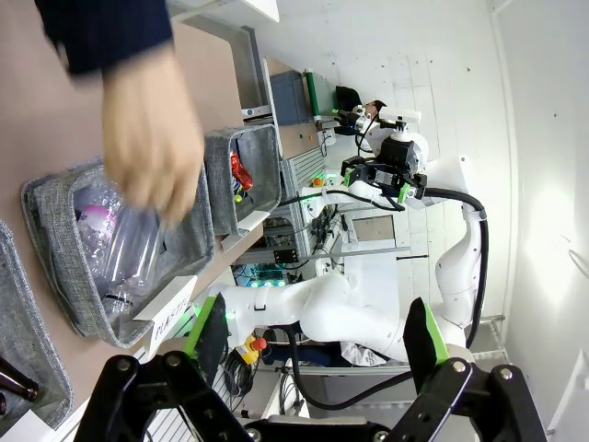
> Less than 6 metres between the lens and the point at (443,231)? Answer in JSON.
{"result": true}
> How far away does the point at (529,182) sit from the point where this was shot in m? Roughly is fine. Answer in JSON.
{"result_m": 2.9}
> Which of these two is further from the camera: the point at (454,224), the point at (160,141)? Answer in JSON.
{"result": "point at (454,224)"}
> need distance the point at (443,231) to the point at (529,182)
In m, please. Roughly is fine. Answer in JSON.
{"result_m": 1.2}
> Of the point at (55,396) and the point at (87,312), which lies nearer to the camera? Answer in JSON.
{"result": "point at (55,396)"}
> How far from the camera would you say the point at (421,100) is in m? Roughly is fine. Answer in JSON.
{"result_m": 3.2}
